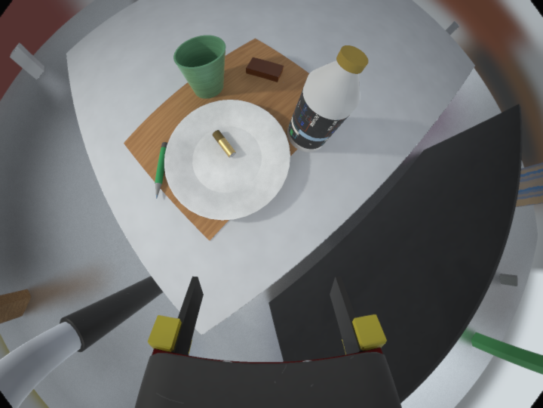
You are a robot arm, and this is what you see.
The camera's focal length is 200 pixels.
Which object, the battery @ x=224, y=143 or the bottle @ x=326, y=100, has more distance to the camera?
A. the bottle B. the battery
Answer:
B. the battery
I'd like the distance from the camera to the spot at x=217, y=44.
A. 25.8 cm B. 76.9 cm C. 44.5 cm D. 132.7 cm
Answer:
A. 25.8 cm
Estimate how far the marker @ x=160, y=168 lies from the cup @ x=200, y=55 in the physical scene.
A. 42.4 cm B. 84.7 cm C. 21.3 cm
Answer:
C. 21.3 cm
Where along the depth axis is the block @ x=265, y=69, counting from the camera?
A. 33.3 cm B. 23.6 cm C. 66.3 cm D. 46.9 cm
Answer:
A. 33.3 cm
